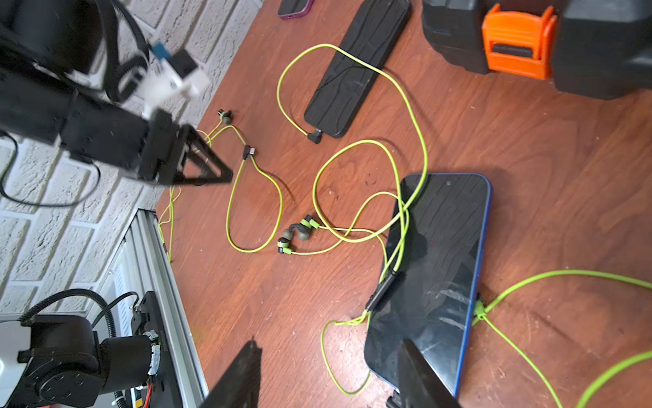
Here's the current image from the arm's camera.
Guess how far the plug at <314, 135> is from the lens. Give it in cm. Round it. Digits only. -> 30
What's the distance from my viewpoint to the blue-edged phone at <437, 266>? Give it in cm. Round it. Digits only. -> 19
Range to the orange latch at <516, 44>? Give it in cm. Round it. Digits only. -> 15
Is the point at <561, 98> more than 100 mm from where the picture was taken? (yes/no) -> yes
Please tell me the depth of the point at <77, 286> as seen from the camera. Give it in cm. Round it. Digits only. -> 60
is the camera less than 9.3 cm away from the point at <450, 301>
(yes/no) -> no
